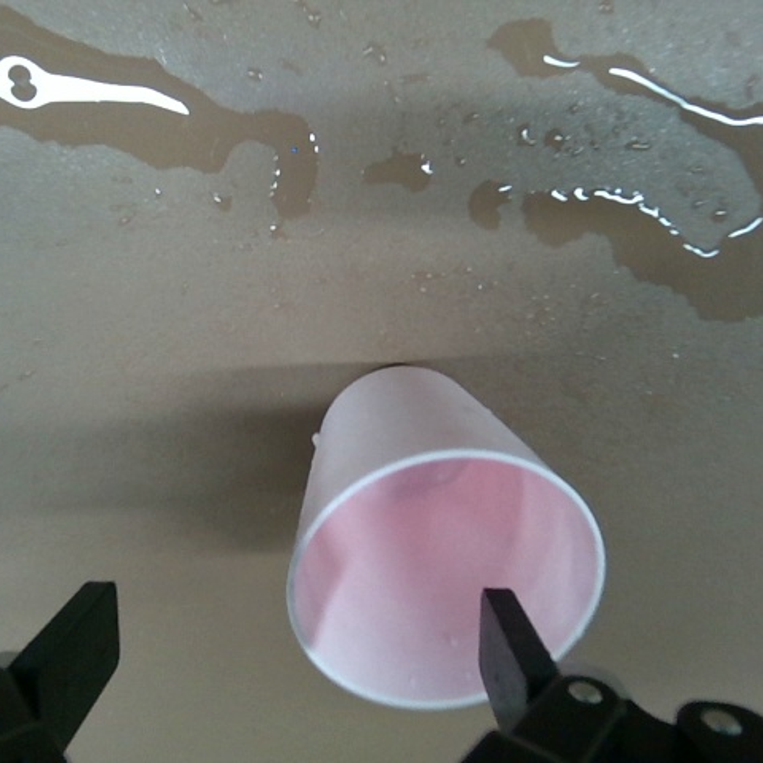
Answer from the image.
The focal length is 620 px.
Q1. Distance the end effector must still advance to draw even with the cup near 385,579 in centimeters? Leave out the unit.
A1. 3.3

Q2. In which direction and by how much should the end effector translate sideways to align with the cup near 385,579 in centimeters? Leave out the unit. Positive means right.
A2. 2.5

